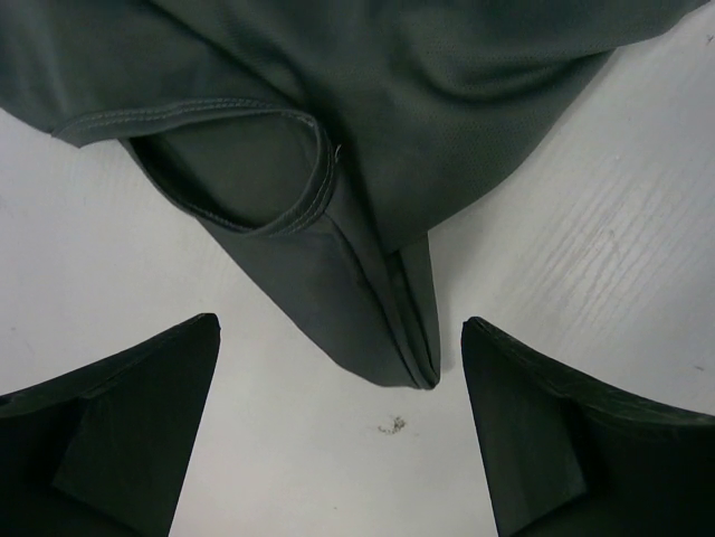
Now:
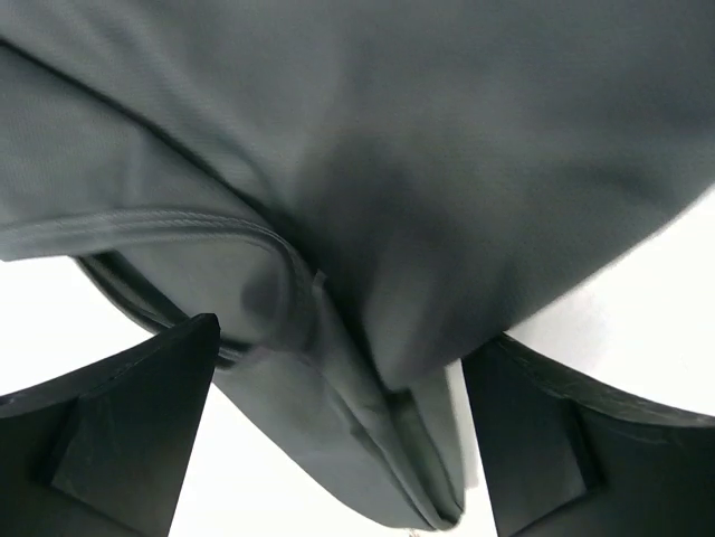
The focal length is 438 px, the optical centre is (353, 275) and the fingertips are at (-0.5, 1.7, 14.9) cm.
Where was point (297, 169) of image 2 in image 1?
[325, 73]
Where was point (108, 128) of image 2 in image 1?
[185, 42]
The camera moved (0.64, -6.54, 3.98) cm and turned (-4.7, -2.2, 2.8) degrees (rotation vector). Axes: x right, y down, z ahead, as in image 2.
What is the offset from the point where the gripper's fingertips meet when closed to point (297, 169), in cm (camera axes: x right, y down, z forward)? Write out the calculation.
Match in image 1: (325, 73)
Lens distortion: small
Corrected for the turn = (325, 73) rotated by (4.7, 2.2, -2.8) degrees = (330, 29)
Shift in y = 29 - 169 = -140 px
Pixels from centre = 29 - 275 = -246 px
Depth = (focal length * move down - pixels from centre * move ahead) / shift = (438 * (-6.54) - (-246) * 3.98) / (-140) = (-2864.52 - (-979.08)) / (-140) = -1885.44 / (-140) = 13.5 cm
Right of the camera = (x - centre x) * depth / focal length = (297 - 353) * 13.5 / 438 = -1.7 cm
Down from the camera = (y - centre y) * depth / focal length = (169 - 275) * 13.5 / 438 = -3.3 cm
From the fingertips = (right, down, depth) - fingertips = (-1.7, -3.3, 13.5) - (-0.5, 1.7, 14.9) = (-1.2, -5.0, -1.4) cm
Between the fingers? no
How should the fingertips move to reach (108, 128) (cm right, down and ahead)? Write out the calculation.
Match in image 1: (185, 42)
Lens distortion: small
Corrected for the turn = (185, 42) rotated by (4.7, 2.2, -2.8) degrees = (184, 6)
Shift in y = 6 - 128 = -122 px
Pixels from centre = 6 - 275 = -269 px
Depth = (focal length * move down - pixels from centre * move ahead) / shift = (438 * (-6.54) - (-269) * 3.98) / (-122) = (-2864.52 - (-1070.62)) / (-122) = -1793.9 / (-122) = 14.7 cm
Right of the camera = (x - centre x) * depth / focal length = (108 - 353) * 14.7 / 438 = -8.2 cm
Down from the camera = (y - centre y) * depth / focal length = (128 - 275) * 14.7 / 438 = -4.9 cm
From the fingertips = (right, down, depth) - fingertips = (-8.2, -4.9, 14.7) - (-0.5, 1.7, 14.9) = (-7.7, -6.6, -0.2) cm
Between the fingers? no
